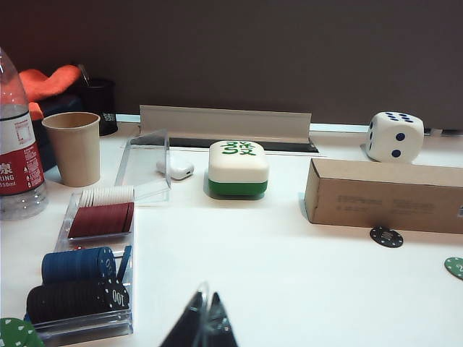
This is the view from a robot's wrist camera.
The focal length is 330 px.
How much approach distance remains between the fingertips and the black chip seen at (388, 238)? Around 254mm forward.
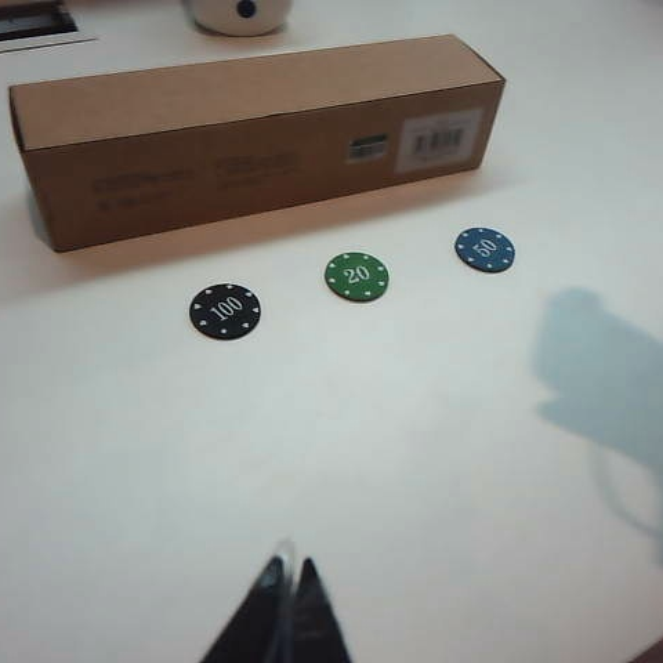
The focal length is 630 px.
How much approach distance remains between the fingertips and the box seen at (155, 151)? Around 278mm forward.
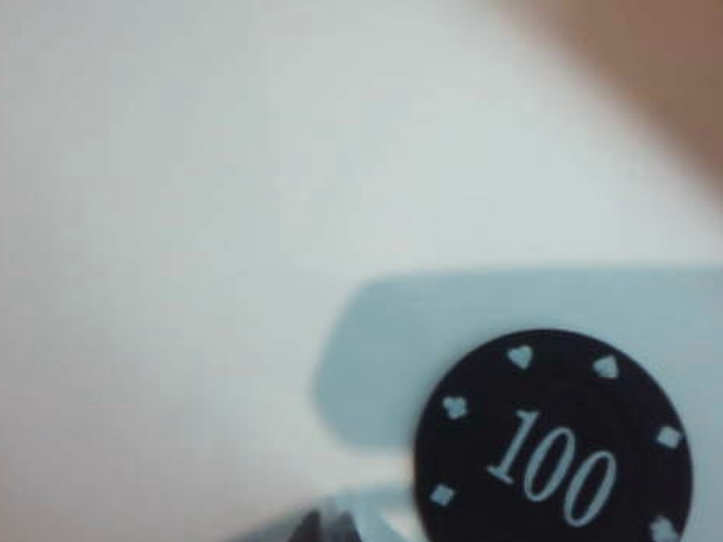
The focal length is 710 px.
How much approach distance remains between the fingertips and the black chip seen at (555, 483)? Around 9mm forward.
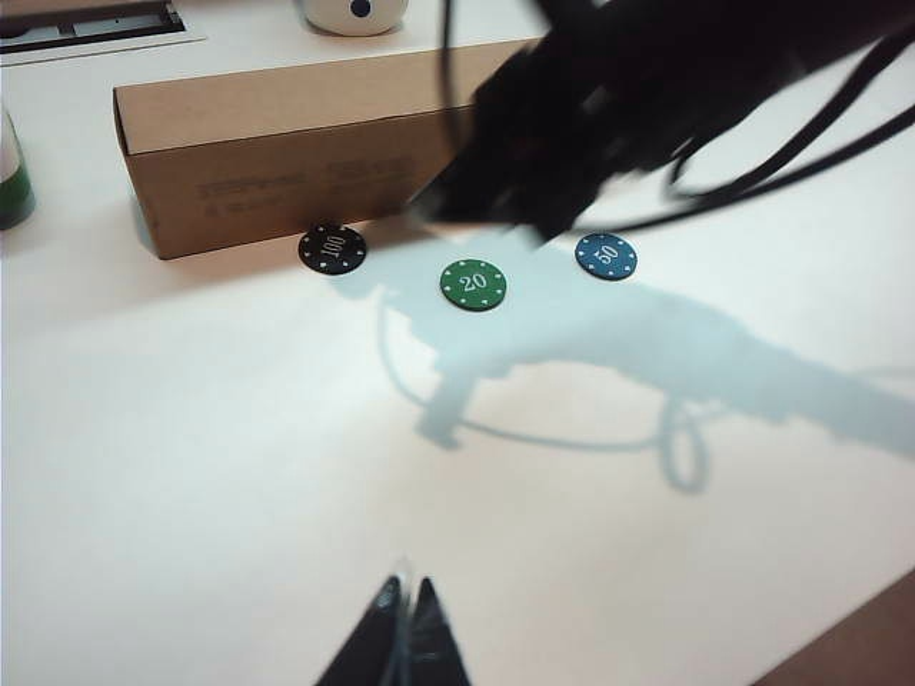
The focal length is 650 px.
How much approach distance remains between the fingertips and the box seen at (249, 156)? Around 274mm forward.
